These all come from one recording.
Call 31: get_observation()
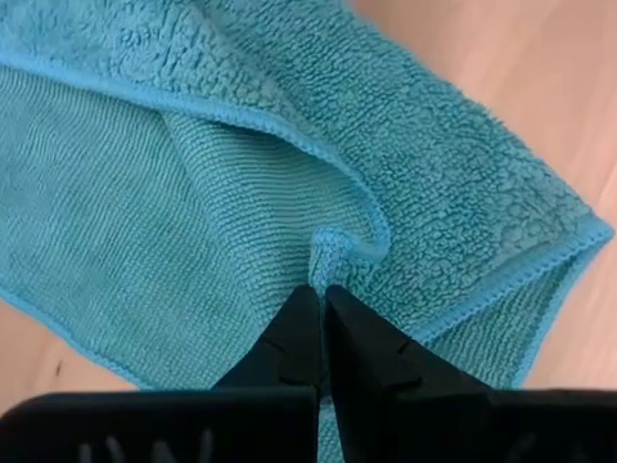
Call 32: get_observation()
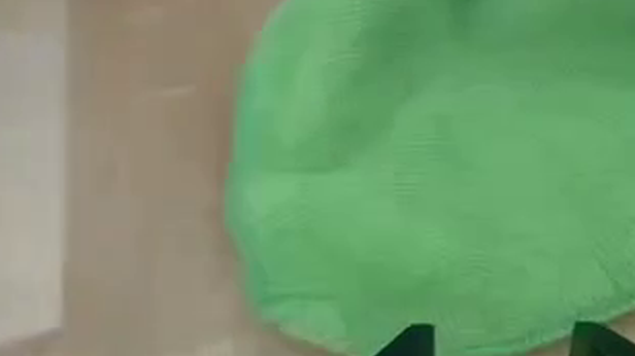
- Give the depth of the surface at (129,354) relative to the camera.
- 16.2 cm.
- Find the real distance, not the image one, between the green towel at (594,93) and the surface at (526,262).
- 5.1 cm.
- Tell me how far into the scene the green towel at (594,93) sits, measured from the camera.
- 16.3 cm.
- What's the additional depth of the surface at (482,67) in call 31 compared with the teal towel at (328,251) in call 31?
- 2.7 cm.
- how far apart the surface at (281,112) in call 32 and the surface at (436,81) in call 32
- 4.1 cm.
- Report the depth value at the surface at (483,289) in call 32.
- 14.1 cm.
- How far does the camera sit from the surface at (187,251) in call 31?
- 13.5 cm.
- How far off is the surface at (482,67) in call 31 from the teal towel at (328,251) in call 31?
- 8.5 cm.
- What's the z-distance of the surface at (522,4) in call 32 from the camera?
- 17.2 cm.
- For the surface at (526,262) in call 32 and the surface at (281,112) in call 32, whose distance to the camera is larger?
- The surface at (281,112) in call 32.
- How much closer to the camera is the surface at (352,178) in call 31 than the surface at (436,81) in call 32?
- 5.1 cm.
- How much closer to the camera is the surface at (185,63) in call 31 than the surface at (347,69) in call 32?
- 5.2 cm.
